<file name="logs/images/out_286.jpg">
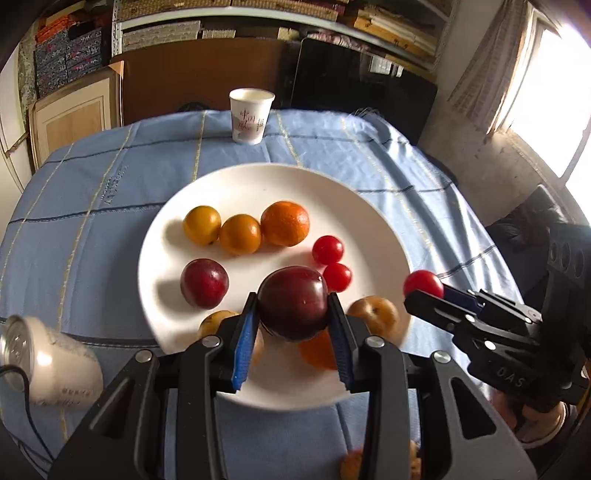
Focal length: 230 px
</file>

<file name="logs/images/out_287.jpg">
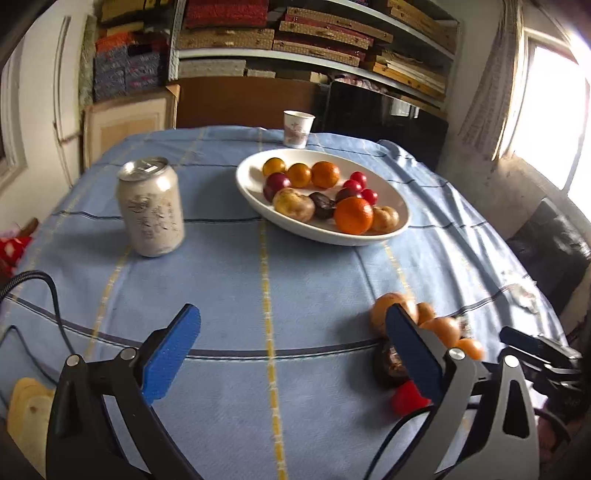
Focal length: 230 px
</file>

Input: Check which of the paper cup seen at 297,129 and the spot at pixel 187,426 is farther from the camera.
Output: The paper cup seen at 297,129
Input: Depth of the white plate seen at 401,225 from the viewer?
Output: Approximately 0.271 m
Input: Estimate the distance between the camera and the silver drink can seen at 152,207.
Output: Approximately 0.172 m
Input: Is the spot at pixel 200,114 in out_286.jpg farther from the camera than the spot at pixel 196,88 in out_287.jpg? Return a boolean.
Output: False
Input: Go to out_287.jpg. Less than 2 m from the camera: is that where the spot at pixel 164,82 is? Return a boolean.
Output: True
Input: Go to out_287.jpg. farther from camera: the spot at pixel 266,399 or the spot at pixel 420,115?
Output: The spot at pixel 420,115
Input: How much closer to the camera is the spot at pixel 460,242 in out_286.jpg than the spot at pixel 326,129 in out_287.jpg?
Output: 0.894 m
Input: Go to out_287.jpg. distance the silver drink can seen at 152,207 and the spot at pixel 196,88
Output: Approximately 1.247 m
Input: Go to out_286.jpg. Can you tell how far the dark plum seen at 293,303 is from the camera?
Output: Approximately 0.103 m
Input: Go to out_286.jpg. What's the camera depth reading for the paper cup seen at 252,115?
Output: Approximately 0.312 m
